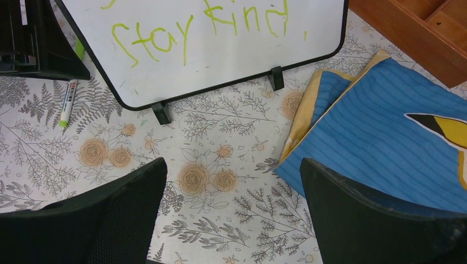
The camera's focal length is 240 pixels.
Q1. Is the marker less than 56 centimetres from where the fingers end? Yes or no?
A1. yes

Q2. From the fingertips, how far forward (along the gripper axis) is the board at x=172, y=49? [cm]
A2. 16 centimetres more.

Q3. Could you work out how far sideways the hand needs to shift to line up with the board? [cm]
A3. Estimate: 7 centimetres left.

